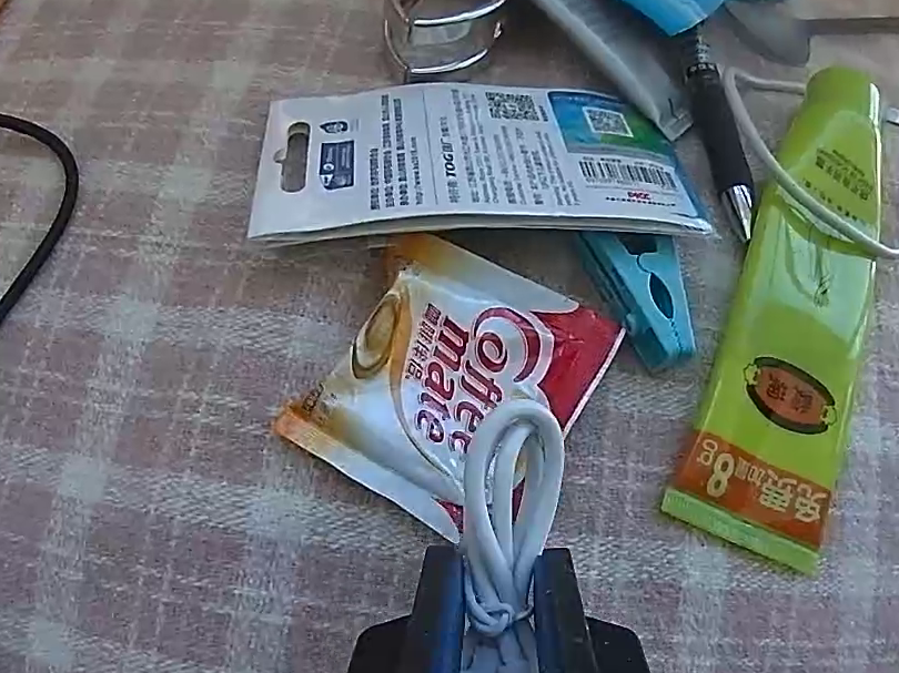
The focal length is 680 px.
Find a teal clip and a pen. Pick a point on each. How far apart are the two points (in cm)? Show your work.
Teal clip: pixel (640, 293), depth ≈ 17.3 cm
Pen: pixel (718, 126), depth ≈ 20.2 cm
Gap in the image plane ≈ 6.8 cm
Depth gap = 20.2 - 17.3 = 2.9 cm
Straight-line distance = √(gap in the image plane² + depth gap²) = √(6.8² + 2.9²) = 7.4 cm
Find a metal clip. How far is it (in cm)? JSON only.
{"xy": [446, 16], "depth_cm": 18.1}
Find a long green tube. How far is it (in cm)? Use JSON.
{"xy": [801, 304], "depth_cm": 18.6}
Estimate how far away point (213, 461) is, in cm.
15.2
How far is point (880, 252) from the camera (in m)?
0.19
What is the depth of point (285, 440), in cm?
15.7
